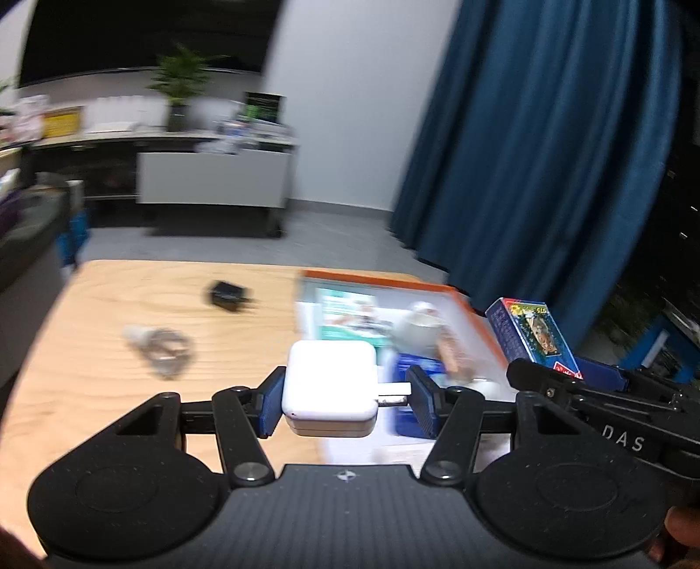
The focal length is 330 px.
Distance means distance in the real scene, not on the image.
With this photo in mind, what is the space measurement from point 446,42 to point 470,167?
88.4cm

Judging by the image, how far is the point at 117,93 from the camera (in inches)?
40.98

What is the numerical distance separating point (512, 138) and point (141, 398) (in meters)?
1.473

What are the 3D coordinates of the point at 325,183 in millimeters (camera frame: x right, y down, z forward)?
(-142, -674, 1806)

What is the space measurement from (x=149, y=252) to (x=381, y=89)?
1.439 m

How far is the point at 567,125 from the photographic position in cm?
89.7

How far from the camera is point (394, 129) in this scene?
1.700 m

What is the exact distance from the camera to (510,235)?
1.195 meters

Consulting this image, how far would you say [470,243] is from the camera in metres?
1.407

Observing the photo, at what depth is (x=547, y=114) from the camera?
965mm

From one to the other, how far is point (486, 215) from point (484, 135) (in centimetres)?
40.0

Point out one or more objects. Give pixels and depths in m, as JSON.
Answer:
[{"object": "pale wood-grain table", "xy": [110, 315], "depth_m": 0.322}, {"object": "small black adapter", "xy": [229, 296], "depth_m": 0.385}, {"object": "card box", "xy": [527, 333], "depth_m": 0.183}, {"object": "orange-rimmed tray", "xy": [473, 315], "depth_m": 0.437}]

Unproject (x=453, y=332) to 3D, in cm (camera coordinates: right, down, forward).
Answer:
(15.4, 4.7, 46.7)

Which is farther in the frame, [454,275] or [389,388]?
[454,275]

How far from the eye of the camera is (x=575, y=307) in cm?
92.4

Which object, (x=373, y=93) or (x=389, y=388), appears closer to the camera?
(x=389, y=388)

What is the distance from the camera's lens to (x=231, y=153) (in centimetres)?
111.9

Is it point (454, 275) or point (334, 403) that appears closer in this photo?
point (334, 403)
